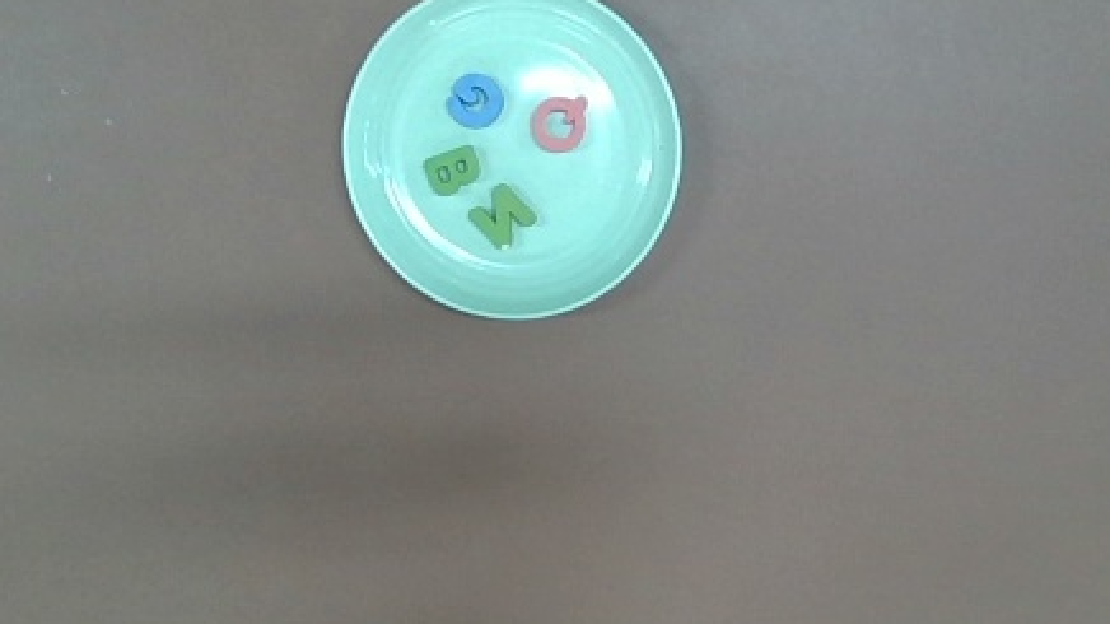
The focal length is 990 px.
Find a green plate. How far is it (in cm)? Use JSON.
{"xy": [512, 115], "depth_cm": 59.6}
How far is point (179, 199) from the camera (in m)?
0.607
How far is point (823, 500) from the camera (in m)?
0.645
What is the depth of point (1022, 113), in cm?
60.0
